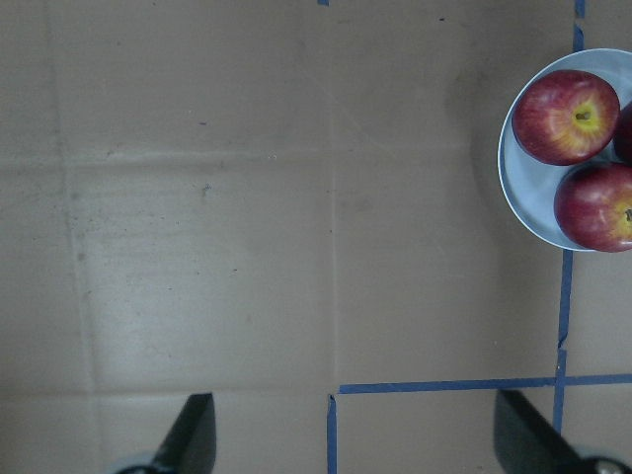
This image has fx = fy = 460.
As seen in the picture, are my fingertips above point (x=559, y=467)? yes
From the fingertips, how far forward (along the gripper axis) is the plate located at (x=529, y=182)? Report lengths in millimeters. 293
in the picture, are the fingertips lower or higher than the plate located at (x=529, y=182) lower
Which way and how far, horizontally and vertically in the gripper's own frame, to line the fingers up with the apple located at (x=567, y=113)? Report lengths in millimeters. right 186 / up 136
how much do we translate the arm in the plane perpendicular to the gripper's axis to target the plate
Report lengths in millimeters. right 190 / up 82
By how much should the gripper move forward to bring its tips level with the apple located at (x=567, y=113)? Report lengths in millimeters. 224
